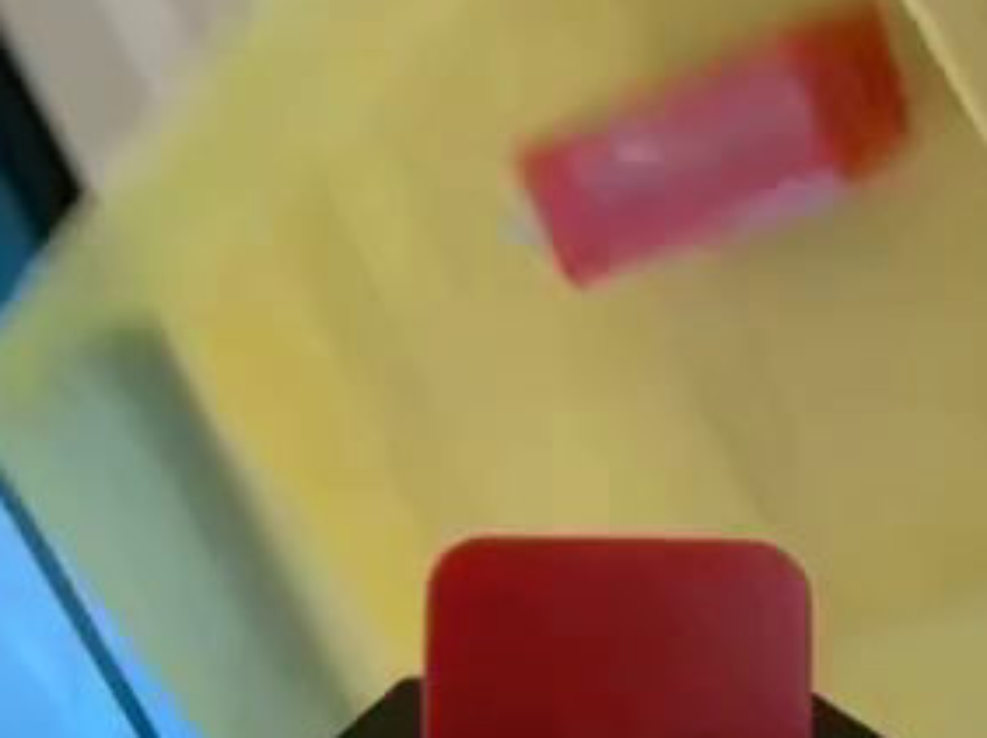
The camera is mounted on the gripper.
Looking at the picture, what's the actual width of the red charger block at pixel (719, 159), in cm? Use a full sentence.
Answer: The span of the red charger block at pixel (719, 159) from edge to edge is 2.7 centimeters.
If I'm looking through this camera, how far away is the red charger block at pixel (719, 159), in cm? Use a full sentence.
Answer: From the viewpoint of this photo, the red charger block at pixel (719, 159) is 18.6 centimeters away.
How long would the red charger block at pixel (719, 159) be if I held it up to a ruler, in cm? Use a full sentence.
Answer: The object referred to as the red charger block at pixel (719, 159) is roughly 6.7 centimeters long.
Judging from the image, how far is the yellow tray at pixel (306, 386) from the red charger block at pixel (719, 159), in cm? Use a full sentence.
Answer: The direct distance between the yellow tray at pixel (306, 386) and the red charger block at pixel (719, 159) works out to 16.9 centimeters.
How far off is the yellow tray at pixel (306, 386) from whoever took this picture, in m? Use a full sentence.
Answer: From the viewpoint of this photo, the yellow tray at pixel (306, 386) is 0.328 meters away.
